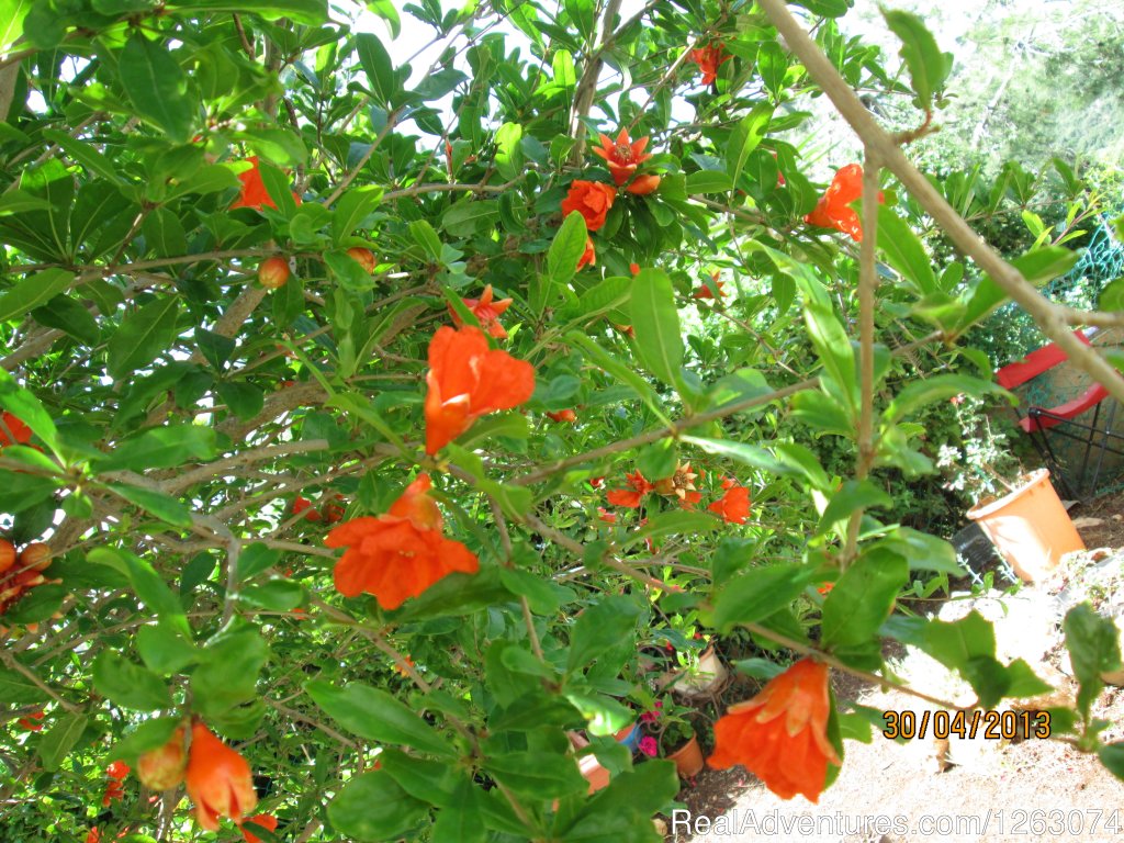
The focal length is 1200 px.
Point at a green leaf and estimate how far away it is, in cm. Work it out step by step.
Location: (377, 716)
Opposite edges: (305, 685), (452, 750)
Apparent span = √((452 − 305)² + (750 − 685)²) = 161 px
Real span ≈ 5.5 cm
Depth = focal length × real span / apparent span = 1200 × 5.5 / 161 = 41.0 cm
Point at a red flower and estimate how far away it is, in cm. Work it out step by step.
Location: (398, 550)
Opposite edges: (335, 571), (459, 542)
Apparent span = √((459 − 335)² + (571 − 542)²) = 127 px
Real span ≈ 4.4 cm
Depth = focal length × real span / apparent span = 1200 × 4.4 / 127 = 41.6 cm
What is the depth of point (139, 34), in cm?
41.1
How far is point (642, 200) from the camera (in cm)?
53.7
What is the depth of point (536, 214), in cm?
55.8
